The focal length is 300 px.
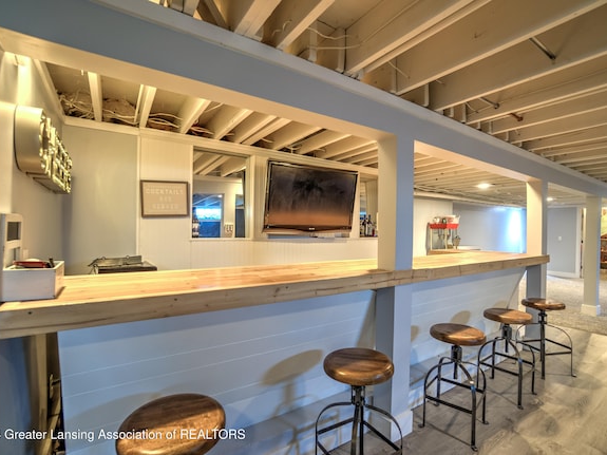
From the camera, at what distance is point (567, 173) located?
12.6 feet

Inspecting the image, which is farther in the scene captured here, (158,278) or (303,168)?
(303,168)

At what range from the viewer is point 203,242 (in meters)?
3.16

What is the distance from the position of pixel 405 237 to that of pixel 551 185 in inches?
124

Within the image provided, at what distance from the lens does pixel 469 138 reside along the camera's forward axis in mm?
2467

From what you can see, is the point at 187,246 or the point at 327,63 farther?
the point at 187,246

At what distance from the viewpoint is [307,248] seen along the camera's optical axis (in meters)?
3.87

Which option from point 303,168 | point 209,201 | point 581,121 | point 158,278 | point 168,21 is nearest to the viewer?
point 168,21

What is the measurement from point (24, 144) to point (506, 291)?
4198mm

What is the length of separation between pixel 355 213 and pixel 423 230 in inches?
122

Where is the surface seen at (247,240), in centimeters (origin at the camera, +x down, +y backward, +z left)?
(15, -345, 63)

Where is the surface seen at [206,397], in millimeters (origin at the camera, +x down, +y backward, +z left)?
(703, -1253, 400)

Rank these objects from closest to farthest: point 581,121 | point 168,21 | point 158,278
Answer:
point 168,21 < point 158,278 < point 581,121

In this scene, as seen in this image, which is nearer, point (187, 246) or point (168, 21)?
point (168, 21)

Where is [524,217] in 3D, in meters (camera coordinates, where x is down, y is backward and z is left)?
(-0.35, -10.92, -8.13)

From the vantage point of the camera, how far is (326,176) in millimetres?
3727

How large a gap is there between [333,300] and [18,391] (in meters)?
1.51

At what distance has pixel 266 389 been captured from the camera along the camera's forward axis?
1774mm

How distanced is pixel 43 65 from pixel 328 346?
95.8 inches

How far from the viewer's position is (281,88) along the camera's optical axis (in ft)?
4.81

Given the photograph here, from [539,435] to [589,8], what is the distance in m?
2.44

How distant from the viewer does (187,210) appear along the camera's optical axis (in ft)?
10.0

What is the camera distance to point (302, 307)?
6.02ft
